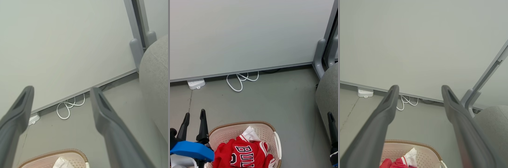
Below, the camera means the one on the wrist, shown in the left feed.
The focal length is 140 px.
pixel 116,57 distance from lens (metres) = 0.752
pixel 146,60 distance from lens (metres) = 0.420
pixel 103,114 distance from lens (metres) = 0.082
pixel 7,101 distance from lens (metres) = 0.812
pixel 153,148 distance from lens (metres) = 0.546
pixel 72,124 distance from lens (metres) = 0.777
